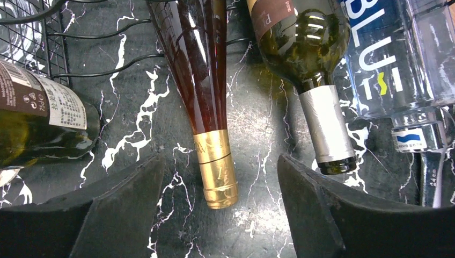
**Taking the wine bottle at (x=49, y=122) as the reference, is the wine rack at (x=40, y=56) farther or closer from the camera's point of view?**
farther

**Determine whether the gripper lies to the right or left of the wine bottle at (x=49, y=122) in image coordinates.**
right

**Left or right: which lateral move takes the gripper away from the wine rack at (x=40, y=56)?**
right

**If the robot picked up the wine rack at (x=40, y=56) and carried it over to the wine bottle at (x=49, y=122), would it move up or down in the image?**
down

